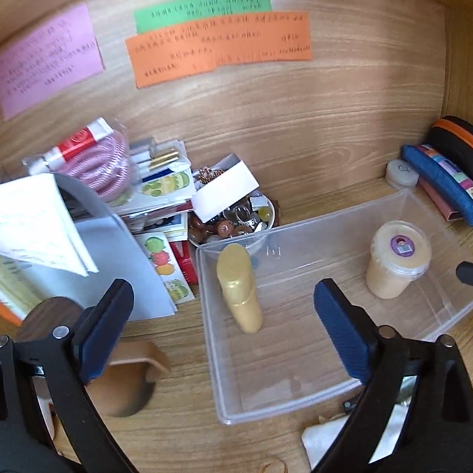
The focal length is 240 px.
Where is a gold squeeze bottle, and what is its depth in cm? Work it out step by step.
Pixel: (240, 287)
Opposite edges: (222, 293), (256, 286)
Apparent span = √((256 - 222)² + (293 - 286)²) = 35 px
Physical span ≈ 2.6 cm
Distance = focal length × physical span / apparent span = 240 × 2.6 / 35 = 17.8 cm
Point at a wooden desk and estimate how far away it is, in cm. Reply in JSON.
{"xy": [283, 138], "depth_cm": 30.1}
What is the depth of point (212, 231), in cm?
26.5
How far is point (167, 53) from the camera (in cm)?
21.0
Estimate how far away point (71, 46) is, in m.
0.172
